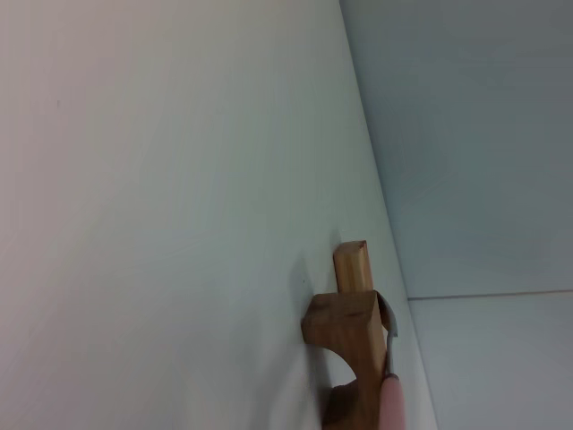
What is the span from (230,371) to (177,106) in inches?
2.95

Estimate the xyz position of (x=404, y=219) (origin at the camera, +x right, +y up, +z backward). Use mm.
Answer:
(133, -3, -587)

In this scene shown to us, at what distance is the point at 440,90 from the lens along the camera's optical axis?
0.485 meters

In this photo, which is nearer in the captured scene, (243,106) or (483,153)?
(243,106)

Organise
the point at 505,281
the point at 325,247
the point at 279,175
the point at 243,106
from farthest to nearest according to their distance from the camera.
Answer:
1. the point at 505,281
2. the point at 325,247
3. the point at 279,175
4. the point at 243,106

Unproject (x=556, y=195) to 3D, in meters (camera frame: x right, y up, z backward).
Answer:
(0.267, 0.021, -0.533)

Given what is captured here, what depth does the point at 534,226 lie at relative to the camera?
1.839 feet

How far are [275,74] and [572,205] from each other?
419 millimetres

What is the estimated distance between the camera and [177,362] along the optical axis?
0.420ft

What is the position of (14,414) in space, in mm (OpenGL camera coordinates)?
(-39, -29, -82)

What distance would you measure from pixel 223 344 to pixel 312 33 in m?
0.225

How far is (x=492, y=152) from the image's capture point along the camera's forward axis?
514mm

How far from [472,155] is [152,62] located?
0.442 metres

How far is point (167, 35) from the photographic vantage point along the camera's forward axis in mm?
144

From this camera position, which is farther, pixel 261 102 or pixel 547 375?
pixel 547 375

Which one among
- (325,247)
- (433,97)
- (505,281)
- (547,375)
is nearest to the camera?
(325,247)

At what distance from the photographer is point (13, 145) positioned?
88mm

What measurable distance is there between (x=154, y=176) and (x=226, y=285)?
0.148ft

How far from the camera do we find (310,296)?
0.245 meters

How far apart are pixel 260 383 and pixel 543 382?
69.6 cm

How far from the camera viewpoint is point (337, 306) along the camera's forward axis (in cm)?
23.5

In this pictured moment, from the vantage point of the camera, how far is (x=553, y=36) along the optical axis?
44.4 cm

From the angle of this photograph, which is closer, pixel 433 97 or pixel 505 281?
pixel 433 97
